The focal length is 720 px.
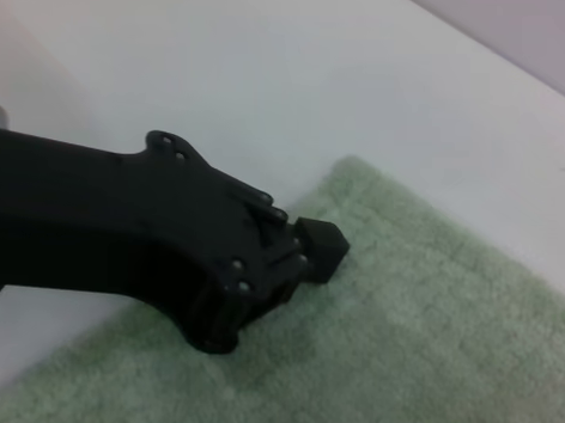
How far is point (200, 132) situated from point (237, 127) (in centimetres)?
1.8

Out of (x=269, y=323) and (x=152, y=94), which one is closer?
(x=269, y=323)

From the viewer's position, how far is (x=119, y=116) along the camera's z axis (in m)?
0.351

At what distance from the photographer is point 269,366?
0.251 metres

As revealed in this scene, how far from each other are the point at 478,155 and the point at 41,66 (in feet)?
0.735

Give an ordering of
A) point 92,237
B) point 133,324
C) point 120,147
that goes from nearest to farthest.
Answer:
point 92,237 < point 133,324 < point 120,147

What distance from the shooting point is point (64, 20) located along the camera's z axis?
406mm

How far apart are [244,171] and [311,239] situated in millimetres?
76

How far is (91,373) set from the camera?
0.247 metres

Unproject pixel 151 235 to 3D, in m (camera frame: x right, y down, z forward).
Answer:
(-0.039, 0.007, 0.215)

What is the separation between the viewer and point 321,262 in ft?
0.869

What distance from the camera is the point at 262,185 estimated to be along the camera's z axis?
320 millimetres

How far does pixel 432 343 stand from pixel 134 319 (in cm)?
10.7

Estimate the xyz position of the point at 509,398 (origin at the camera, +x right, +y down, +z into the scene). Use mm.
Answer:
(75, 62, 245)

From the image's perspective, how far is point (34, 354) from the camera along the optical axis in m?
0.256

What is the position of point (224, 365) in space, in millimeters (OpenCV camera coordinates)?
(-20, 54, 251)

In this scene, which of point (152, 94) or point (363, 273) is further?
point (152, 94)

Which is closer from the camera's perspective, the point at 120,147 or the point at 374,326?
the point at 374,326

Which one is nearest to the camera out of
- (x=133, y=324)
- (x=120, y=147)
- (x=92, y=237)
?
(x=92, y=237)

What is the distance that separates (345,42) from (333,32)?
0.41 inches

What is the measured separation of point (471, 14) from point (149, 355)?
0.862ft

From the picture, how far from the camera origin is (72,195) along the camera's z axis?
0.682ft

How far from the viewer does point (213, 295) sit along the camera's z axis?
0.219 metres
